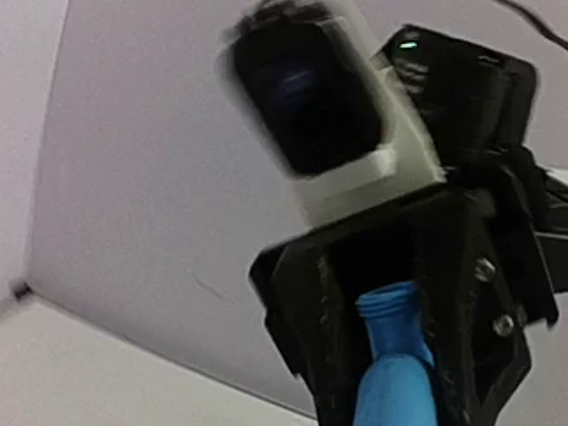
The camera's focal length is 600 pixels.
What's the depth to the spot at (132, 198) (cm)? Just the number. 78.8
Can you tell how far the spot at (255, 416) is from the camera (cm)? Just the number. 72.8
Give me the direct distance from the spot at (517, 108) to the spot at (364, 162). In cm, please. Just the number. 12.3
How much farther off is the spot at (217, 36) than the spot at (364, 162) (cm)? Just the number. 51.5
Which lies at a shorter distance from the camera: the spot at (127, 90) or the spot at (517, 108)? spot at (517, 108)
